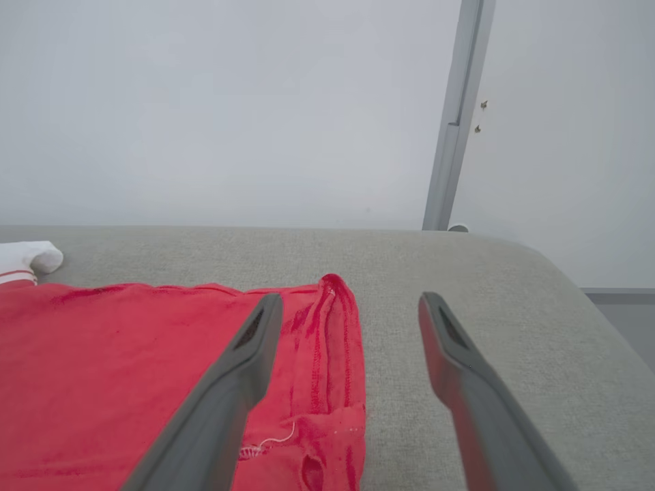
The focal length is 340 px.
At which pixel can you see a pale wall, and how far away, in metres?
(179, 102), 0.515 metres

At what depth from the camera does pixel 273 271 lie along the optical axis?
321 mm

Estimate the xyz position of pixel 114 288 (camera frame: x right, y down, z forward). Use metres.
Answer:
(-0.183, 0.037, 0.293)

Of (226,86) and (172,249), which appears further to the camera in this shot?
(226,86)

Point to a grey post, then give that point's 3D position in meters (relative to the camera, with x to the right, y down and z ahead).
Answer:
(454, 136), at (0.212, -0.182, 0.549)

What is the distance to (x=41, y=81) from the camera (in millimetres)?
490

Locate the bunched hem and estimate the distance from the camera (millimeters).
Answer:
(333,341), 241 millimeters

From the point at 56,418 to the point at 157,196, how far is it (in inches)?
18.18

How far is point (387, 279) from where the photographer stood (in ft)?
1.02

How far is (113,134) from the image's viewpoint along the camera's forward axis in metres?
0.54

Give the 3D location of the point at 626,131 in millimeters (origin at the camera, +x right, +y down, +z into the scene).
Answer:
(537, -206, 560)

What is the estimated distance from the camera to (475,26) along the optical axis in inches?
18.37

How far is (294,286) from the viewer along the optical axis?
30.2cm

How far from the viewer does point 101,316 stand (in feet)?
0.88

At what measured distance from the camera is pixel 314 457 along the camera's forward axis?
0.547 ft

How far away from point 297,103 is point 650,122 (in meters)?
0.62

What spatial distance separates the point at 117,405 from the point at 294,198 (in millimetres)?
443

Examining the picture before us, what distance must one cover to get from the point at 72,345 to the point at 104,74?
0.43 meters

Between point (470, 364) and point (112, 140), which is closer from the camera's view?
point (470, 364)
